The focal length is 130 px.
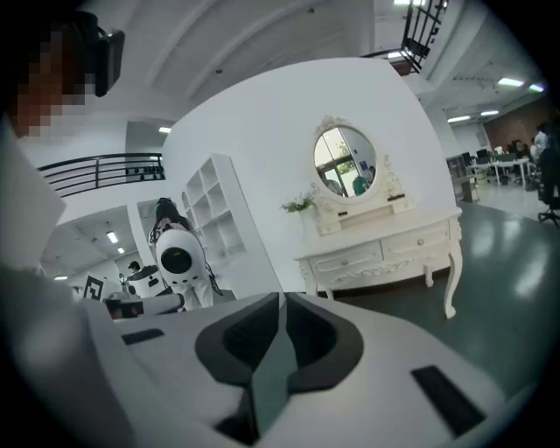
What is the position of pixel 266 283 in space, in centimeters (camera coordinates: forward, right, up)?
(135.5, -16.9, -61.5)

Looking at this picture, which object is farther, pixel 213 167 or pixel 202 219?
pixel 202 219

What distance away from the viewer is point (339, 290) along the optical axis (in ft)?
3.922

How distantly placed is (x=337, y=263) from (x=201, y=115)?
2.491m

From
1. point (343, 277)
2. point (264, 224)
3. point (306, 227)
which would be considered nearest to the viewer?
point (343, 277)

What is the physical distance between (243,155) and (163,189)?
7.863 feet

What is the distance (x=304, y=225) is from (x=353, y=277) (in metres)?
0.449

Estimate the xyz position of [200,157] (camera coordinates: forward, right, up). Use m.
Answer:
(1.608, -1.173, 0.985)

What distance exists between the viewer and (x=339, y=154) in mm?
883

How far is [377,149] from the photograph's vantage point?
74.0cm

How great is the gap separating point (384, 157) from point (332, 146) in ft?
1.276

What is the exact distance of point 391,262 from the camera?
542 millimetres

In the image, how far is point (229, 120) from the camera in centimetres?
124.1

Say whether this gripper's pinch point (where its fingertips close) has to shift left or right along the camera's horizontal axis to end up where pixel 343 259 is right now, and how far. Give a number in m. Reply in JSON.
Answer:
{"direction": "right", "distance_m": 0.323}

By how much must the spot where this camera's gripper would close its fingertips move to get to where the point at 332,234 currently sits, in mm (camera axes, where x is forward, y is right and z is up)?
(805, 364, -4)

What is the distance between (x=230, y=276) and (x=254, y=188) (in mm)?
866

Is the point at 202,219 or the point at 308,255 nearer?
the point at 308,255

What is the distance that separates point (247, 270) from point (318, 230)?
2.498ft

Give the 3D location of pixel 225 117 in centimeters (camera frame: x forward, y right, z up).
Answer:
(126.1, -68.7, 131.2)

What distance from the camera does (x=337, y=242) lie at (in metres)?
0.698

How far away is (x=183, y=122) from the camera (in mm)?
1665

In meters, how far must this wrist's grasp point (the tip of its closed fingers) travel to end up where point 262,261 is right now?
1.355

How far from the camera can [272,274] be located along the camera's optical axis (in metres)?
1.477

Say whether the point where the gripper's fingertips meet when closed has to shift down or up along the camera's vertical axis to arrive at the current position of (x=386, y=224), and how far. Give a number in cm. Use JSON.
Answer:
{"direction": "up", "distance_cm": 6.3}

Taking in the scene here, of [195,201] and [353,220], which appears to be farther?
[195,201]

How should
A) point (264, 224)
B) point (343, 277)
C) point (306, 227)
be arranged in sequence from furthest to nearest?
point (264, 224) → point (306, 227) → point (343, 277)

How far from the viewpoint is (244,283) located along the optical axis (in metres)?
1.127
